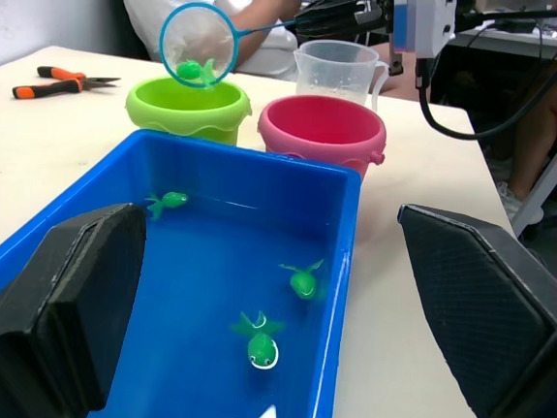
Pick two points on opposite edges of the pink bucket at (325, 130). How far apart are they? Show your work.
True size: about 10.8 cm
Opposite edges: (262, 112), (384, 147)
Size in the image = sqrt((384 - 262)^2 + (147 - 112)^2) = 127 px
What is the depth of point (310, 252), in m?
0.30
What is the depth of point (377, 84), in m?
0.42
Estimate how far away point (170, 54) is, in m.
0.34
